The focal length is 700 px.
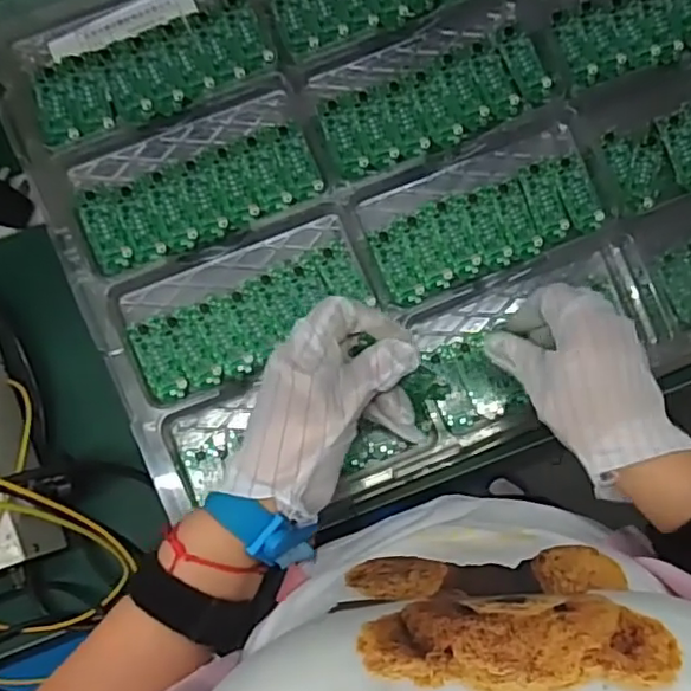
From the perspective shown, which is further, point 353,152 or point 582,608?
point 353,152

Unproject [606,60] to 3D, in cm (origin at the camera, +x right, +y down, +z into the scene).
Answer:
(19.2, -20.5, 52.0)

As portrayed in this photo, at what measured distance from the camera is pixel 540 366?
0.40 meters

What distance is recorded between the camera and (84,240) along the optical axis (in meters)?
0.52

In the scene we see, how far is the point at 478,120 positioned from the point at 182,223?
222 millimetres

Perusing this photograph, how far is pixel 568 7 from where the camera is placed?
52.6 cm

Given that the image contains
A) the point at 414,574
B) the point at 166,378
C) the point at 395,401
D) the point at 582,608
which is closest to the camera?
the point at 582,608

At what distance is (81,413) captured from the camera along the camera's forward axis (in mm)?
582

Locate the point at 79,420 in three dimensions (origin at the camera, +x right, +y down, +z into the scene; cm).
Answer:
(-20.6, 6.3, 57.9)

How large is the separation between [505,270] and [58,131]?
0.33 metres

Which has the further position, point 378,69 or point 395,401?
point 378,69

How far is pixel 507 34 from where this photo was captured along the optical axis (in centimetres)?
52.7

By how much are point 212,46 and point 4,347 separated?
0.27 metres

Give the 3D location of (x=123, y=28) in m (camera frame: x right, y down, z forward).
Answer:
(-0.152, -0.220, 0.545)

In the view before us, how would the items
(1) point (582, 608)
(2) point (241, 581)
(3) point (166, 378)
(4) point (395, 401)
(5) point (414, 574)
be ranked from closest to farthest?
1. (1) point (582, 608)
2. (5) point (414, 574)
3. (2) point (241, 581)
4. (4) point (395, 401)
5. (3) point (166, 378)

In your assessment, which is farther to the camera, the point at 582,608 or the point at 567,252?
the point at 567,252

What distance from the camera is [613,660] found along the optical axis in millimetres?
195

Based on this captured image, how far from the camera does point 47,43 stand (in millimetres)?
548

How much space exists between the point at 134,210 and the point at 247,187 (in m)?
0.08

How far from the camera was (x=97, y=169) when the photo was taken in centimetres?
53.0

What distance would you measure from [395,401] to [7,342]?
33.5 cm

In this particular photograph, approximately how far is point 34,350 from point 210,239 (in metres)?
0.17

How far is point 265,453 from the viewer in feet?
1.14
